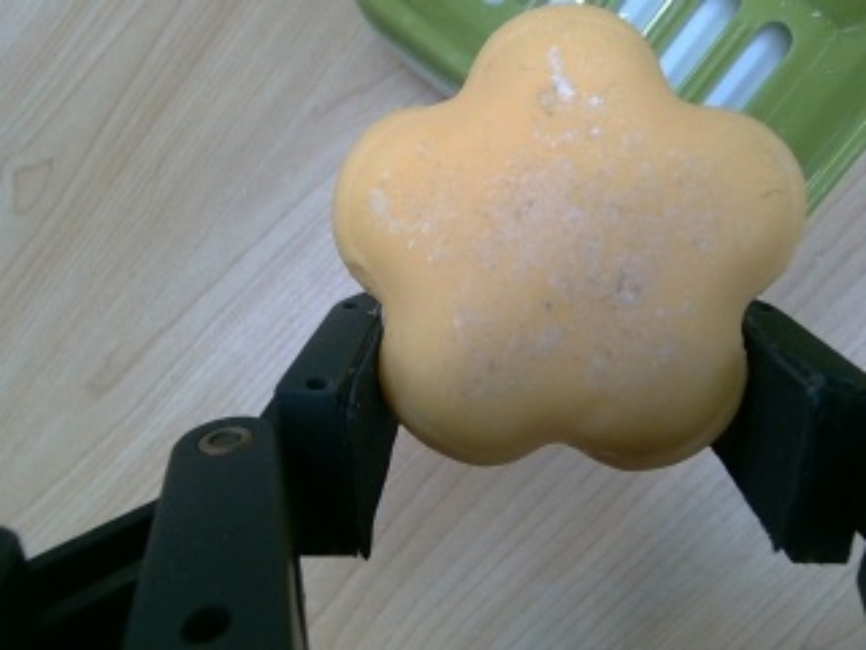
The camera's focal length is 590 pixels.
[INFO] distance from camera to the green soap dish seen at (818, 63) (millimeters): 144
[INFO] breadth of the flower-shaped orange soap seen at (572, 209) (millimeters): 62
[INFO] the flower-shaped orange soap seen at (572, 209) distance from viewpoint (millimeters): 72
